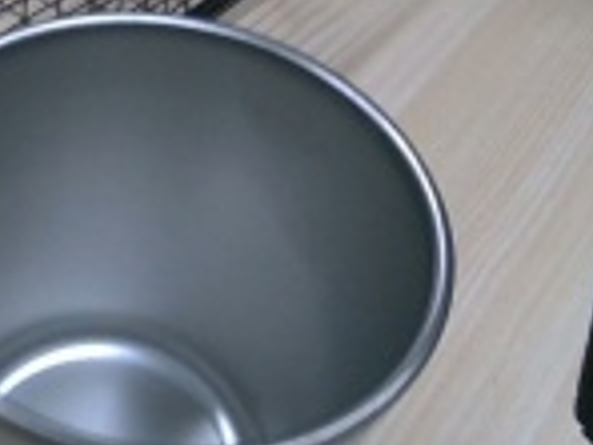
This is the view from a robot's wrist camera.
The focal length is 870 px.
Question: How far is it from the surface at column 546, row 350 over to the surface at column 586, row 258? [mm] No need to be exact.
Answer: about 41 mm

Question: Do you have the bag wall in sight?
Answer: no

Question: Please tell me the depth of the surface at column 490, row 166 as seen from the camera. [mm] No need to be exact.
Answer: about 305 mm

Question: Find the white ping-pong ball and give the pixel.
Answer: I don't see any white ping-pong ball in this image.

Question: Find a steel mug and give the pixel.
Answer: column 158, row 326

